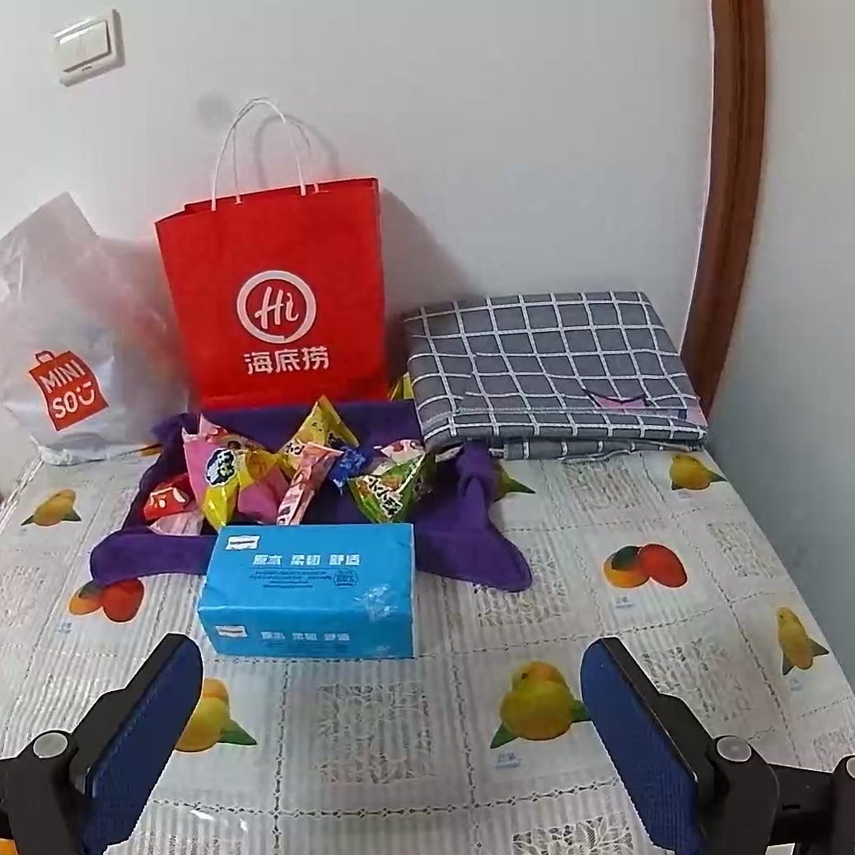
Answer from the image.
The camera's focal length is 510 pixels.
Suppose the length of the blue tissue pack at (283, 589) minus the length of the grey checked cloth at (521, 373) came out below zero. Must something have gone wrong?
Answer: no
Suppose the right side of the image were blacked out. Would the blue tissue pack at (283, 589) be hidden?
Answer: no
